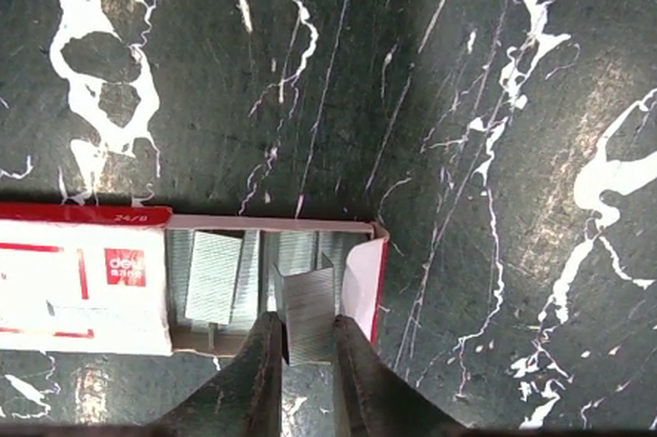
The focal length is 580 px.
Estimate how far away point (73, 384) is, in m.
0.18
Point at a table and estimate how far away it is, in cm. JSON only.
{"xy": [550, 74], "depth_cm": 13.5}
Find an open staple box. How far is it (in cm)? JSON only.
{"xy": [33, 285], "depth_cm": 14.7}
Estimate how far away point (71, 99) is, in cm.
13.9
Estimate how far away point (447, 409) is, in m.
0.18
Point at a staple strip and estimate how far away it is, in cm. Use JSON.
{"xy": [313, 294], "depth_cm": 14.1}
